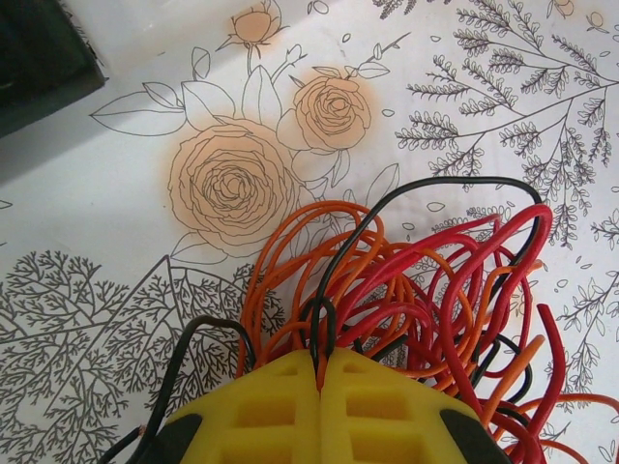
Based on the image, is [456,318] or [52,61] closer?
[52,61]

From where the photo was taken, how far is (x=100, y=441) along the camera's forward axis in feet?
0.324

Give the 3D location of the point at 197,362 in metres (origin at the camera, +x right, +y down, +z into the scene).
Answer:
(-0.033, 0.037, 0.107)

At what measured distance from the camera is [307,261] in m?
0.117

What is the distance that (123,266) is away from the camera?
10.5 centimetres

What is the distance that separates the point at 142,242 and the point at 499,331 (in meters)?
0.115

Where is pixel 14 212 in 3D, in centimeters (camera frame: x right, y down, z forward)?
(-8.0, -0.5, 10.0)

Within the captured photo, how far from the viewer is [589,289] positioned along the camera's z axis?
5.74 inches

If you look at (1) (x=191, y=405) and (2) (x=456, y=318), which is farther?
(2) (x=456, y=318)

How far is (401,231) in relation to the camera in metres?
0.128

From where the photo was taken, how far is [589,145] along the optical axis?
154 mm

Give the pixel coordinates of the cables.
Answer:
(426, 280)

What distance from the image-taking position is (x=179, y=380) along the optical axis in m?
0.105

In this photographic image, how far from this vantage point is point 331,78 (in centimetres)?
12.8

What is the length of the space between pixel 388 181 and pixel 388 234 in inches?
0.72

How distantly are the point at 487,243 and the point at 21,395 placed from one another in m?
0.129

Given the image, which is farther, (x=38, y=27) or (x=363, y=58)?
(x=363, y=58)

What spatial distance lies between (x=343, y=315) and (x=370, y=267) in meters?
0.017
